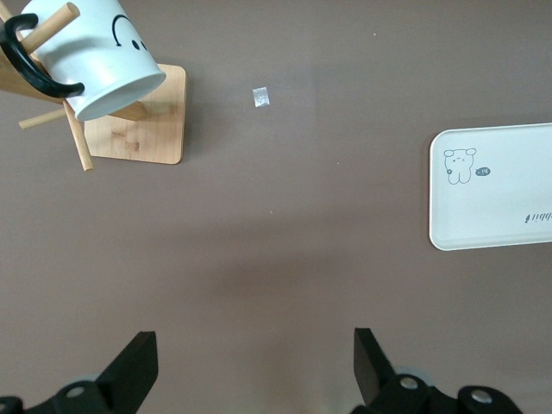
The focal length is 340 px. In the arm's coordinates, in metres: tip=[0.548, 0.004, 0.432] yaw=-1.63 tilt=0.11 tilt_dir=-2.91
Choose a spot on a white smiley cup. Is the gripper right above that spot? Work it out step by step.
White smiley cup: at (103, 61)
Spot straight below the gripper: (265, 199)
Error right in the picture: about -0.130 m
Error up in the picture: about 0.167 m
Picture right, in the arm's axes = (cos(yaw), sin(yaw)) = (cos(-1.63), sin(-1.63)) = (-0.059, -0.998)
Picture up, in the arm's axes = (-sin(yaw), cos(yaw)) = (0.998, -0.059)
Move = error right * picture right + error up * picture up = -0.130 * (-0.059, -0.998) + 0.167 * (0.998, -0.059) = (0.174, 0.120) m
New position = tip + move = (0.548, 0.004) + (0.174, 0.120) = (0.722, 0.124) m
Distance to move = sqrt(0.174^2 + 0.120^2) = 0.211 m
Lined up (within 0.02 m)? 0.211 >= 0.02, so no
